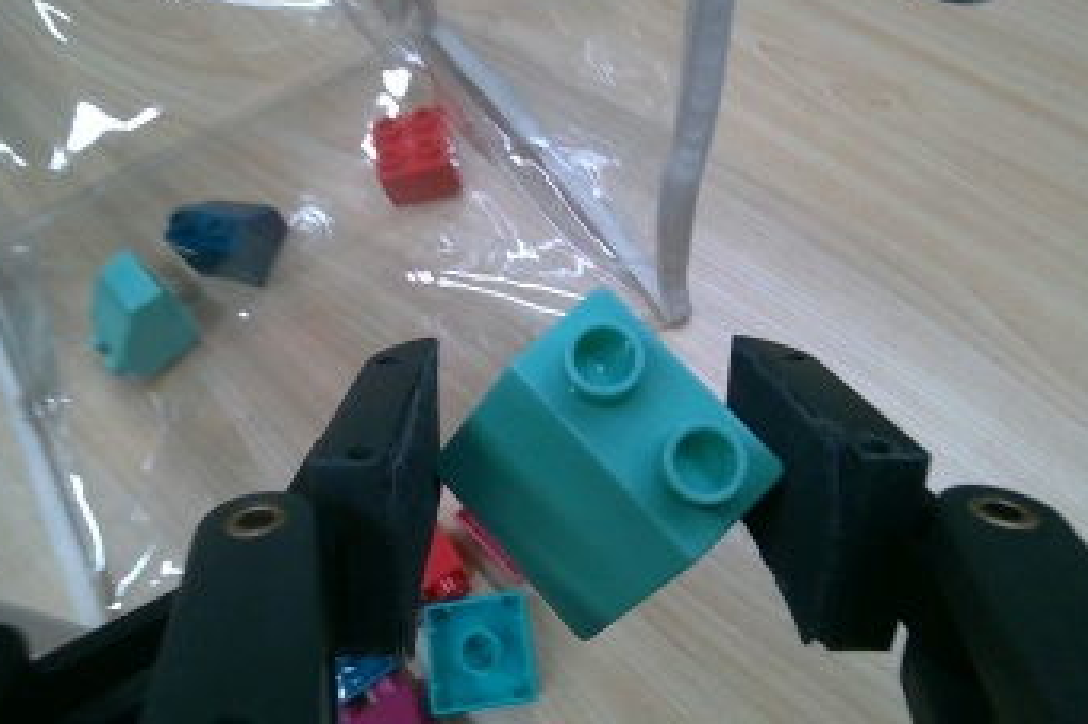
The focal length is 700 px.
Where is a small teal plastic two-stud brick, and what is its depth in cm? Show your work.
Location: (476, 629)
Edge pixels: (430, 660), (531, 644)
Size in pixels = √((531 − 430)² + (660 − 644)²) = 102 px
Actual size ≈ 3.1 cm
Distance = focal length × actual size / size in pixels = 700 × 3.1 / 102 = 21.3 cm
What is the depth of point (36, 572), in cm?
25.2
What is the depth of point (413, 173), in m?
0.288
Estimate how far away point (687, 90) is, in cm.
16.9
